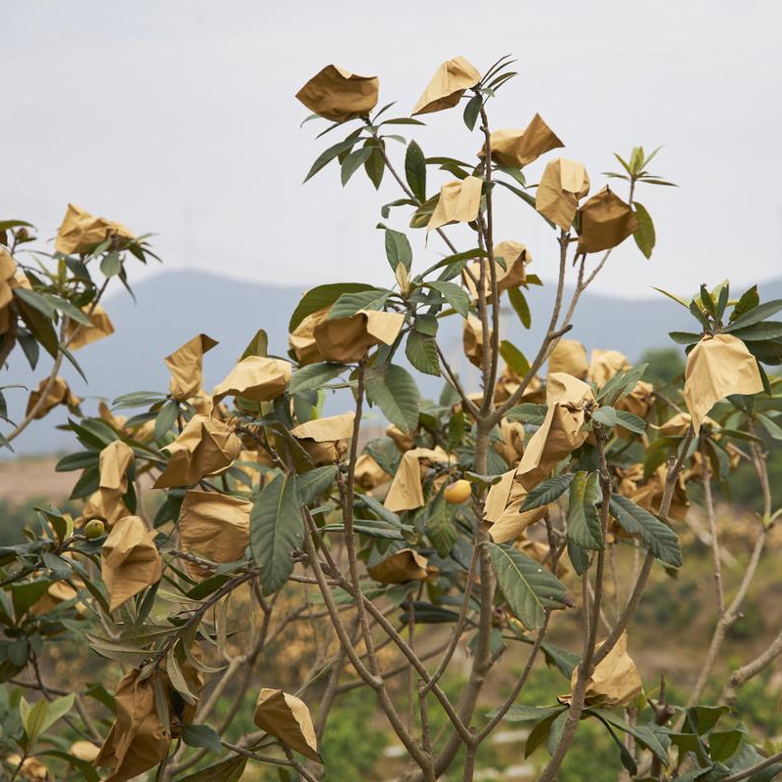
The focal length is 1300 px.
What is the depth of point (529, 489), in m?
2.120
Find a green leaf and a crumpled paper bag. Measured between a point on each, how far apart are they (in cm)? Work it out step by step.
Green leaf: at (275, 531), depth ≈ 208.9 cm
Crumpled paper bag: at (556, 428), depth ≈ 201.7 cm
Gap in the image plane ≈ 47.8 cm
Depth gap = 208.9 − 201.7 = 7.2 cm
Distance = √(gap in the image plane² + depth gap²) = √(47.8² + 7.2²) = 48.3 cm
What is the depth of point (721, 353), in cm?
207.8
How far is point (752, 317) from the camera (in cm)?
229.6
